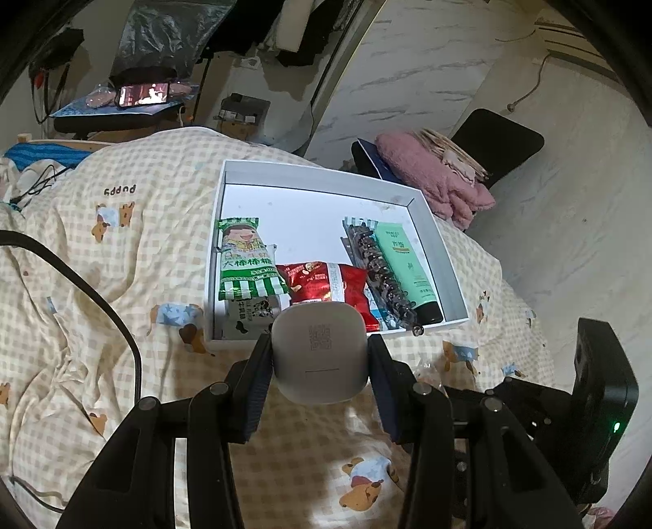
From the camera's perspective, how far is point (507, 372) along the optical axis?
35.5cm

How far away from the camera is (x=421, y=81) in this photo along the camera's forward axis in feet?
2.89

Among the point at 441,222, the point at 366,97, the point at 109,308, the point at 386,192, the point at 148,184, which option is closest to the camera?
the point at 109,308

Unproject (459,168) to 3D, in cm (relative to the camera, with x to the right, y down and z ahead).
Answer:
(43.2, -33.9, 63.1)

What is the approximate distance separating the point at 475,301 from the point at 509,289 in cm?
27.5

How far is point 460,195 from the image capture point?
2.087 ft

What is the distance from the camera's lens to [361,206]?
31.7cm

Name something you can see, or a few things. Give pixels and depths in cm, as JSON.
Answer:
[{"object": "quilt", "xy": [122, 252], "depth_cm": 20.4}, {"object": "tube", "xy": [408, 269], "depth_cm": 26.6}, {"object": "box", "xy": [438, 244], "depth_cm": 29.2}]

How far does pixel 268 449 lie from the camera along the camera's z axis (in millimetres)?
155

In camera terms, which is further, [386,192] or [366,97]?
[366,97]

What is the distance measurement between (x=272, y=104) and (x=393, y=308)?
1716 millimetres

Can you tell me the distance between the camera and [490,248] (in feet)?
2.61

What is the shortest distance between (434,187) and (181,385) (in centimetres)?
71.1

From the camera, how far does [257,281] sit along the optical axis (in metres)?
0.15

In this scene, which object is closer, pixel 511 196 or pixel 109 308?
pixel 109 308

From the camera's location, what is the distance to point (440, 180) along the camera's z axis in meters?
0.60

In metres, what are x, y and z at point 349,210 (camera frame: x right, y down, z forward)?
(0.038, -0.085, 0.306)

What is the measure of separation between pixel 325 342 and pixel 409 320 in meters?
0.13
